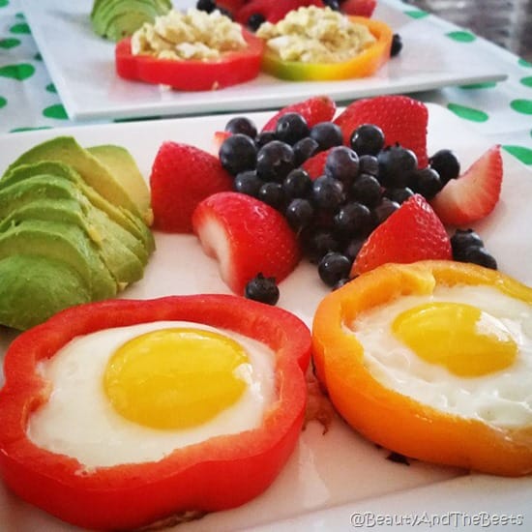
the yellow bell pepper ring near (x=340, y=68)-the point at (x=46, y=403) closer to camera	The point at (x=46, y=403)
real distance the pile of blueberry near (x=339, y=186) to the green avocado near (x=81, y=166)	0.098 m
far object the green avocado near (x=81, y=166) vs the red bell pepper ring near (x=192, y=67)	The red bell pepper ring
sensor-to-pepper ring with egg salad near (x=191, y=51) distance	0.561 m
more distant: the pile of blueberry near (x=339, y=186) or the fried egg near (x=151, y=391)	The pile of blueberry
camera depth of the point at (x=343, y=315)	0.370 m
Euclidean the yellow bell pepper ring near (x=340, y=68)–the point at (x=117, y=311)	0.244 m
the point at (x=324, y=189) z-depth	0.417 m
